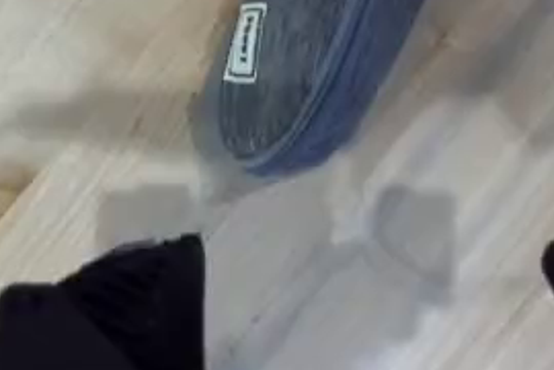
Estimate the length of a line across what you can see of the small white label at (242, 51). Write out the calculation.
Real span ≈ 4.0 cm
Opposite edges: (238, 84), (250, 2)
Apparent span = sqrt((250 - 238)^2 + (84 - 2)^2) = 83 px
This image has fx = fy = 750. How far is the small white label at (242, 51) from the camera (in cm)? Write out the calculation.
Distance from the camera = focal length * real span / apparent span = 750 * 4.0 / 83 = 36.1 cm
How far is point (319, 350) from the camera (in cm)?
40.3
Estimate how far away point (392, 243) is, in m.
0.404
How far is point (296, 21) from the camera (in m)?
0.320
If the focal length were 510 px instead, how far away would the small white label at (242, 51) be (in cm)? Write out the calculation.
Distance from the camera = focal length * real span / apparent span = 510 * 4.0 / 83 = 24.6 cm
